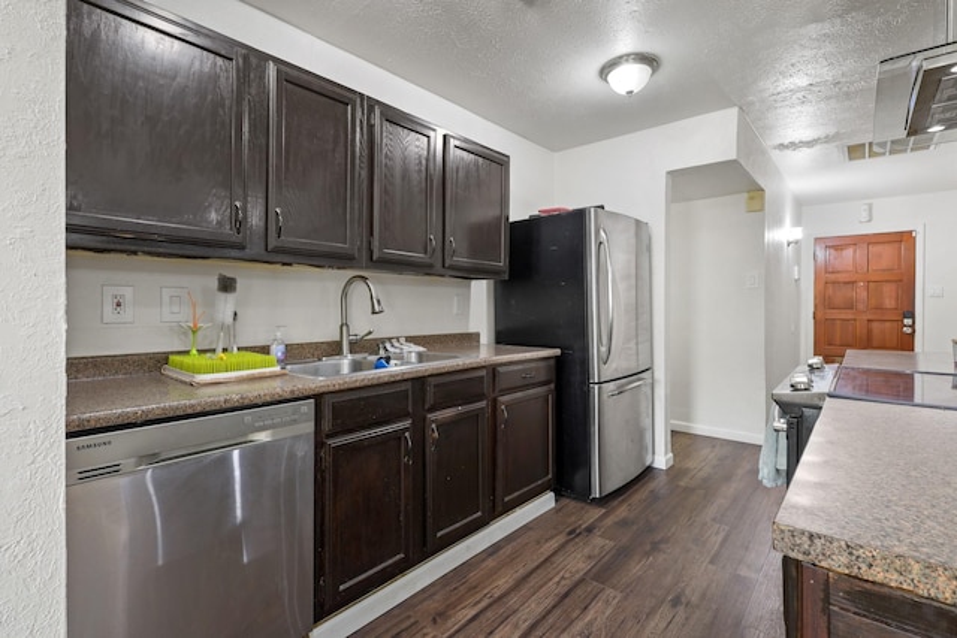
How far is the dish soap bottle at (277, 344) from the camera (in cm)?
198.6
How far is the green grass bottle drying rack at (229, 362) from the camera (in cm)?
160.8
